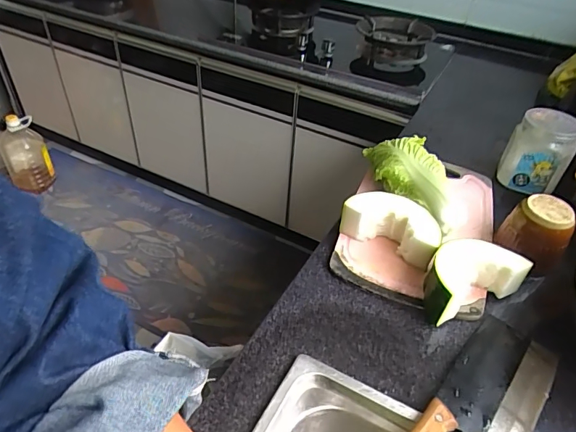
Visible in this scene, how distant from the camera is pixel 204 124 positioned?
5.295 ft

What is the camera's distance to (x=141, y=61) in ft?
5.018

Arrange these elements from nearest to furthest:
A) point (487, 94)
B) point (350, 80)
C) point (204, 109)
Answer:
point (487, 94), point (350, 80), point (204, 109)

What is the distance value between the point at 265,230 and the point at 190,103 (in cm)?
58.7

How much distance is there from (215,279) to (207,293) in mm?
62

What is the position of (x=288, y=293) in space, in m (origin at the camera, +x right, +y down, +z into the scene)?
(0.001, 0.112, 0.620)

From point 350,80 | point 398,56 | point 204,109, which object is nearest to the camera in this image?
point 350,80

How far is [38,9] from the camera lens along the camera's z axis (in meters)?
1.640

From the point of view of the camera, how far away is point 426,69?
1364 millimetres

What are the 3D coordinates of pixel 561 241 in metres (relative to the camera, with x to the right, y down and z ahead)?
(0.411, 0.039, 0.646)

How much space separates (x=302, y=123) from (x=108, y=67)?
852mm

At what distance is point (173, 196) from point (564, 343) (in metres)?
1.696

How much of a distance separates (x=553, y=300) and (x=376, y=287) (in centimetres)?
30.7

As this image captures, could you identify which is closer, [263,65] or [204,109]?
[263,65]

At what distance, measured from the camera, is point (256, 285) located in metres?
1.607

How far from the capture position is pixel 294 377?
1.705 feet

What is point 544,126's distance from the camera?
786mm

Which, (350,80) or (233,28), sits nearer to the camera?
(350,80)

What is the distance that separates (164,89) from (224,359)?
125.4cm

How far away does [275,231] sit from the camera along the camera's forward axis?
178.6 centimetres

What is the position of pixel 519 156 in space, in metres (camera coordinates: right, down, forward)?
(0.440, -0.112, 0.817)

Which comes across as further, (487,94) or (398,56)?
(398,56)

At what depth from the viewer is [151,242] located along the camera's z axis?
70.25 inches
